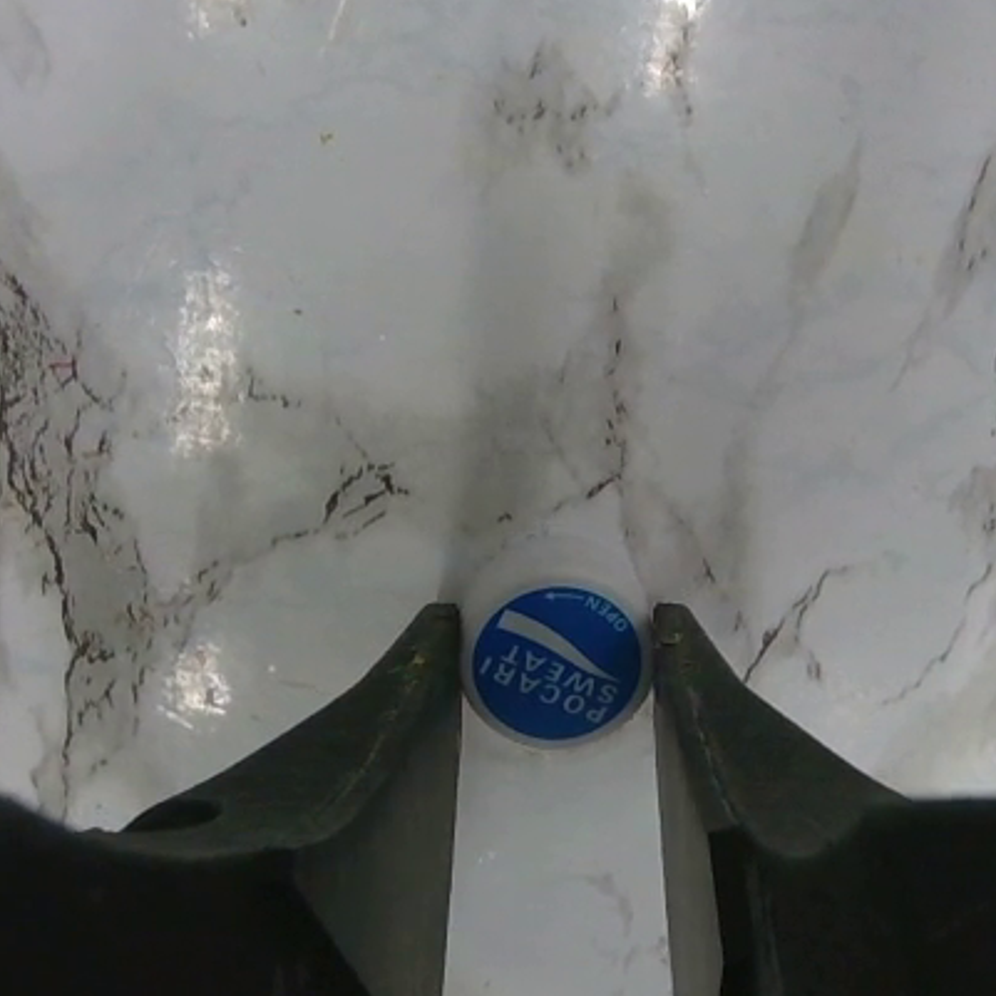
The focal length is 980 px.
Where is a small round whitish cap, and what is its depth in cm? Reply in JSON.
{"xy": [552, 612], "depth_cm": 13.6}
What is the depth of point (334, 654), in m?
0.15
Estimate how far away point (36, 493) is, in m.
0.14
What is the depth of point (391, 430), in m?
0.14
